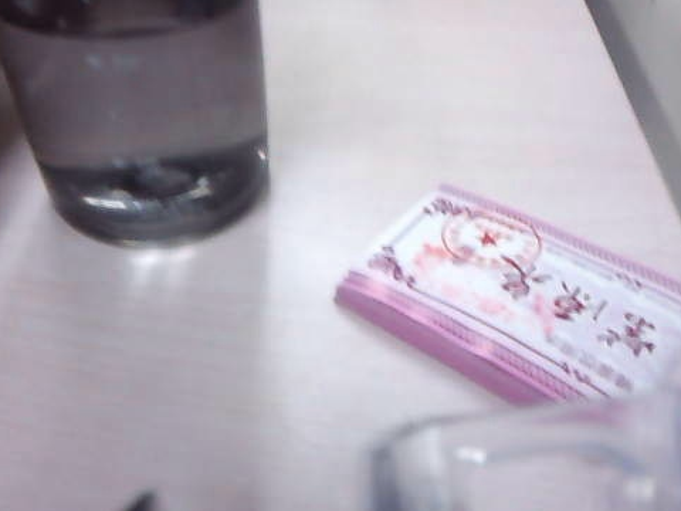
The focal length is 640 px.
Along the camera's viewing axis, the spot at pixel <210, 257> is 192 millimeters out.
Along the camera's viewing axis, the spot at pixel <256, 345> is 169 millimeters out.
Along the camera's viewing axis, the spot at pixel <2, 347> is 166 millimeters out.
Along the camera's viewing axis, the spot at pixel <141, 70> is 160 millimeters out.
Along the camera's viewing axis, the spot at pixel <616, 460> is 130 millimeters out.
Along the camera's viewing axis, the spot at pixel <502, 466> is 130 millimeters out.
